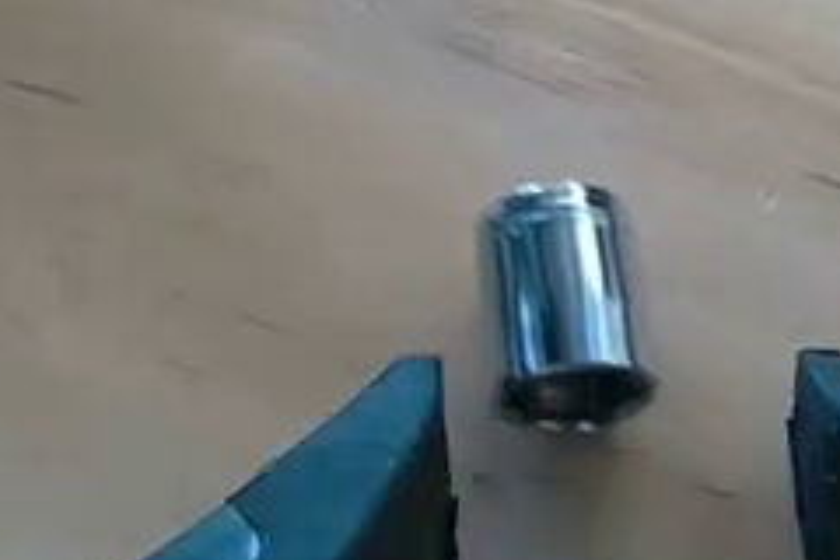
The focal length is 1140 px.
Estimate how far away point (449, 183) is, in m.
0.137
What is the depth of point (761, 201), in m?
0.131
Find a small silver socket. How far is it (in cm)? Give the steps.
Position in the image: (561, 302)
Opposite edges: (556, 184), (579, 428)
Size in the image = √((579 − 556)² + (428 − 184)²) = 245 px
True size ≈ 2.5 cm
Distance from the camera = focal length × true size / size in the image = 1140 × 2.5 / 245 = 11.6 cm
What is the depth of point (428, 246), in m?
0.133
